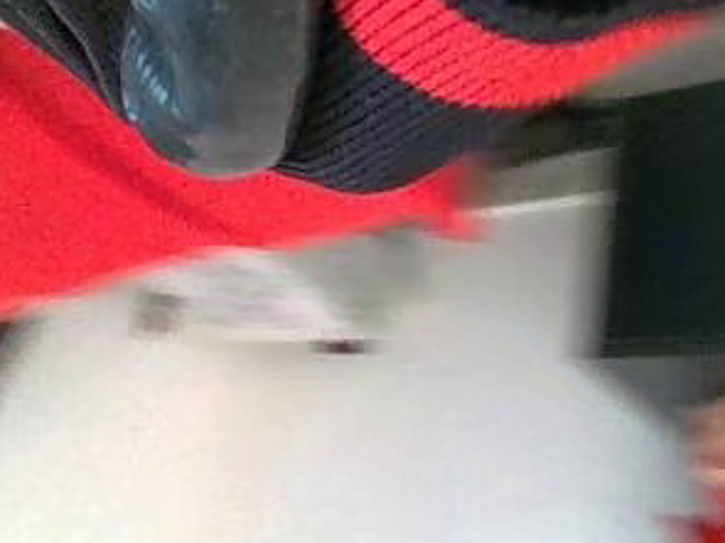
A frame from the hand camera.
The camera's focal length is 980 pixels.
From the camera, the point at [99, 192] is more distant than the point at [514, 101] by 24.8 inches.
Relative to the camera, the point at [635, 28] sits at a depth of 3.1 inches.
A string stretched from the point at [264, 94] to the point at [635, 28] would measure 1.2 inches.
The point at [264, 94] lies at roughly 3.0 inches from the camera.
The camera sees the point at [337, 97] at a depth of 3.0 inches.
